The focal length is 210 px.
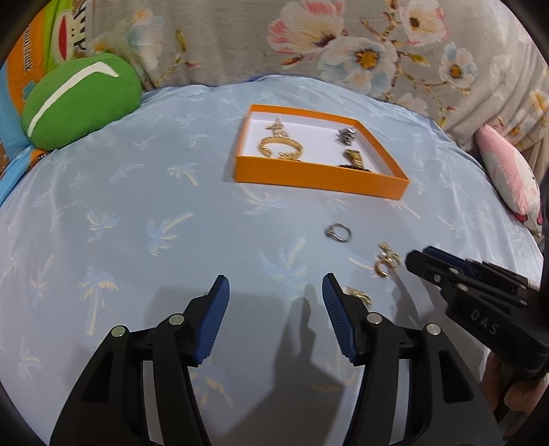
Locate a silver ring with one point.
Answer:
[339, 233]

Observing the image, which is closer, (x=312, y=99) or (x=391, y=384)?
(x=391, y=384)

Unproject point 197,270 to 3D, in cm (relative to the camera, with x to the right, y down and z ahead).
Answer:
(-5.6, 3.4, 14.2)

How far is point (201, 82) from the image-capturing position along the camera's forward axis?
1.465ft

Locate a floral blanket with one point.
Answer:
[309, 41]

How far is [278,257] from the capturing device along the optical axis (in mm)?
159

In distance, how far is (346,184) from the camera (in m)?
0.222

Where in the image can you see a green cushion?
(81,100)

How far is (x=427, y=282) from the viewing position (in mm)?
153

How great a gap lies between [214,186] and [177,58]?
1.509ft

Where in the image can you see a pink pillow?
[508,172]

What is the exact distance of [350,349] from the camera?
65 millimetres

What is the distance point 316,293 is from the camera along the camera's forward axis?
0.464 feet

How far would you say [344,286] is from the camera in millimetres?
147

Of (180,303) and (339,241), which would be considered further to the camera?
(339,241)

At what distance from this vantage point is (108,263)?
0.129 meters

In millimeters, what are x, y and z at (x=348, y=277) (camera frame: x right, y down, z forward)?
(57, 43, 153)

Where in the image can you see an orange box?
(319, 175)

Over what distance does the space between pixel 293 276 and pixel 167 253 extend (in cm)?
9.8

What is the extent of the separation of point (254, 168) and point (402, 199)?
19.5 centimetres

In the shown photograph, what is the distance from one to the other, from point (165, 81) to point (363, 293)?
637mm

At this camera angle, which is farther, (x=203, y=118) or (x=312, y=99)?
(x=312, y=99)
